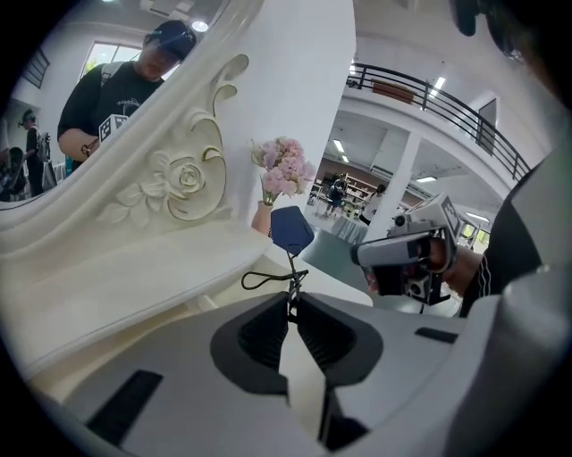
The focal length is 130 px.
Prompt: How far away from the viewer does the surface at (273, 158) sit, in cm? Roughly is fine.
Response: 24

Prompt: Distance of the surface at (228, 297) from the lens, in cm? Roughly is fine.
Response: 22

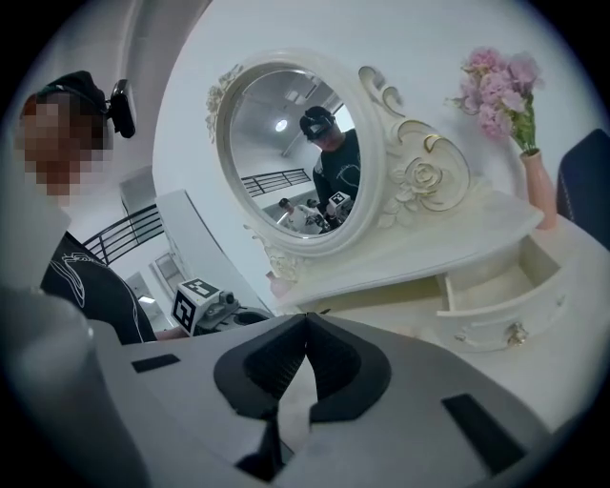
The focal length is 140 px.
Prompt: How far away from the viewer does the surface at (401, 205) sit, in cm? Roughly is fine.
Response: 25

Prompt: Distance of the surface at (396, 133) from the lens, in cm? Roughly is fine.
Response: 19

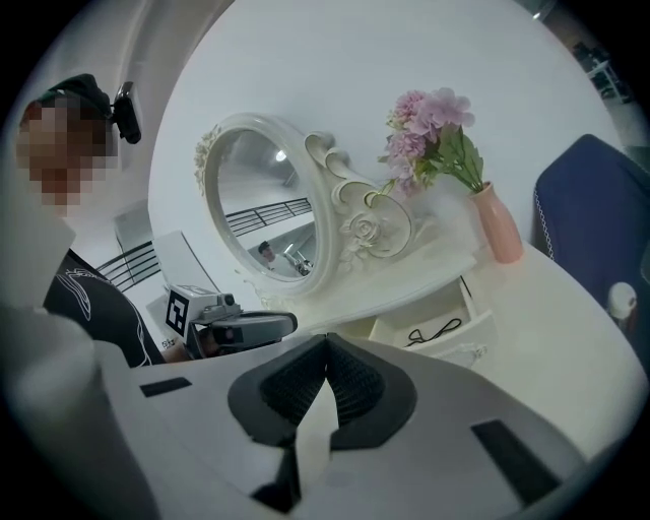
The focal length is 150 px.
Prompt: How far away from the viewer does the surface at (426, 178) sit, in cm? Roughly is fine.
Response: 12

Prompt: Distance of the surface at (375, 232) from the lens, in cm? Roughly is fine.
Response: 29

